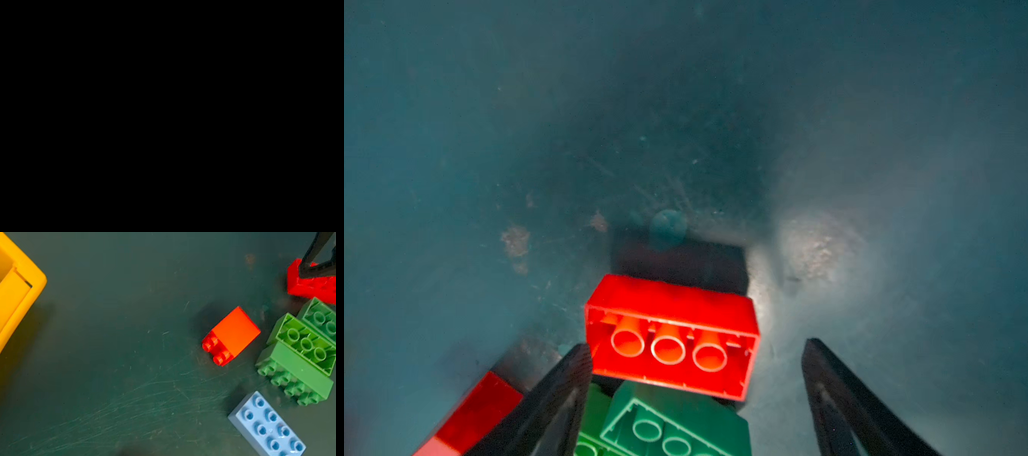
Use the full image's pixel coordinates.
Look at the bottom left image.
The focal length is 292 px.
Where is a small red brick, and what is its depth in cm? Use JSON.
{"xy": [232, 336], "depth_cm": 26.3}
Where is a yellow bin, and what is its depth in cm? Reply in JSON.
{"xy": [8, 306], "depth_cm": 22.0}
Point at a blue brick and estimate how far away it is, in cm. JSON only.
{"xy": [267, 432], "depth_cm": 25.5}
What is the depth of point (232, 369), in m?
0.29
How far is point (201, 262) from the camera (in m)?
0.32
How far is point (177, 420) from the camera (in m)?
0.26
